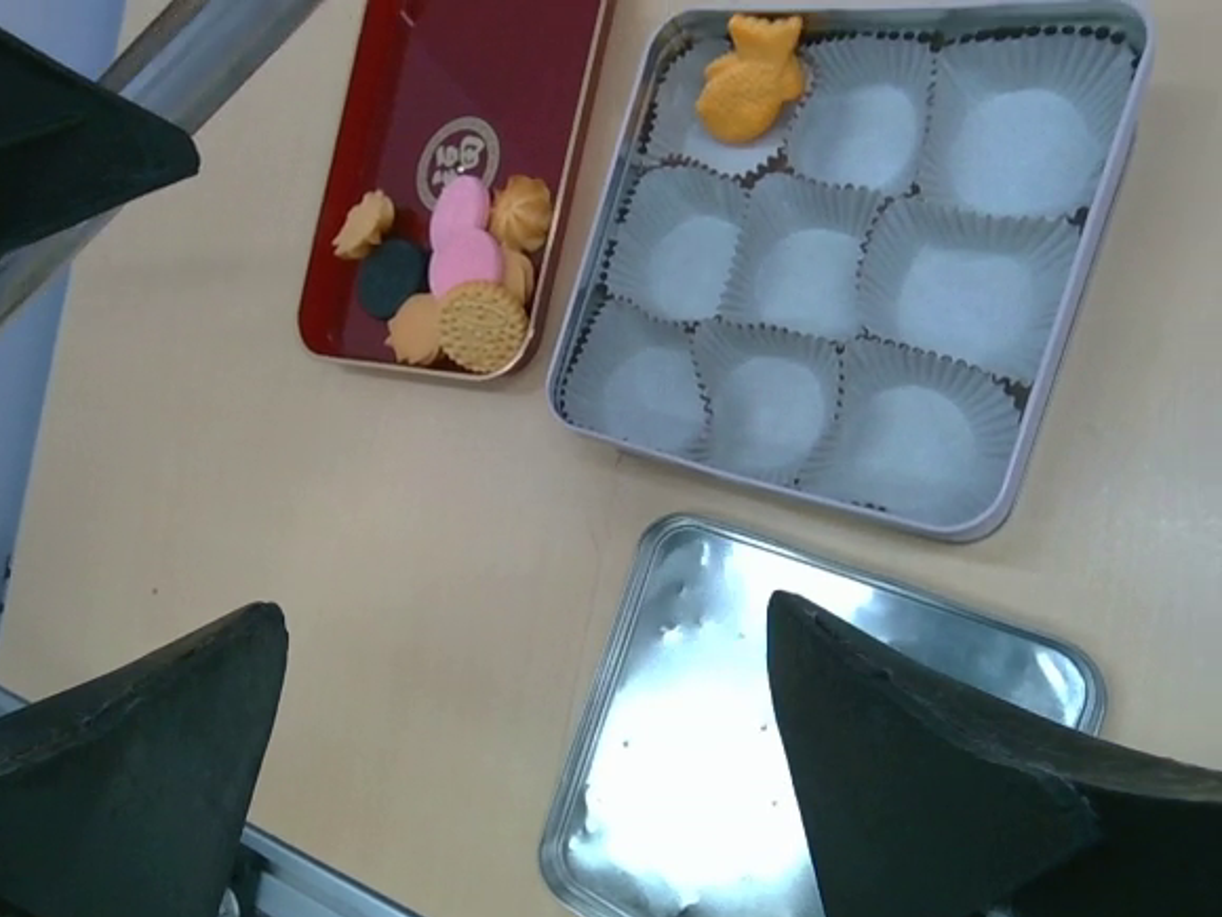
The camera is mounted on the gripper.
| width (the orange cookie at <485, 325>) | 46 mm |
| est. distance the pink cookie at <470, 254> to the orange cookie at <485, 325> | 39 mm |
| the white fluted paper cup at <966, 285> to the red tray at <466, 85> straight line | 297 mm |
| sensor-to-orange cookie at <485, 325> distance | 410 mm |
| depth of the red tray at <466, 85> | 466 mm |
| the white fluted paper cup at <966, 285> observed depth | 321 mm |
